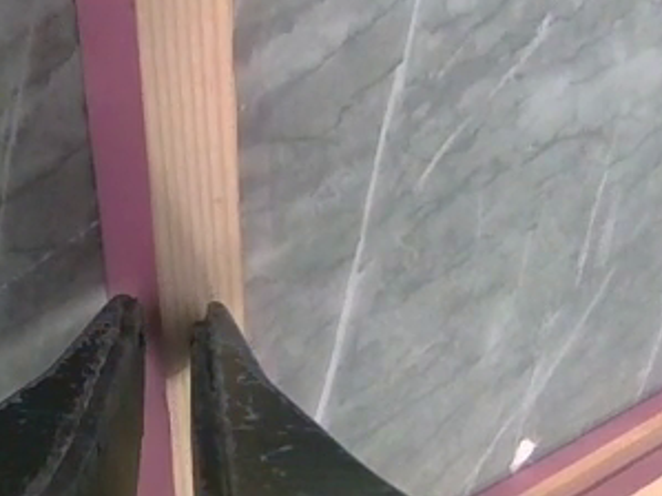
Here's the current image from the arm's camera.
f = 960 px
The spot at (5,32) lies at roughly thirteen centimetres from the camera.
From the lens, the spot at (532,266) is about twenty-four centimetres away.
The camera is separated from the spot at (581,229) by twenty-four centimetres.
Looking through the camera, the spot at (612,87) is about twenty-three centimetres away.
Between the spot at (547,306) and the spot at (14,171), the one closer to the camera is the spot at (14,171).
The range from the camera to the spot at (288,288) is nineteen centimetres.
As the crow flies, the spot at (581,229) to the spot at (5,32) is sixteen centimetres.
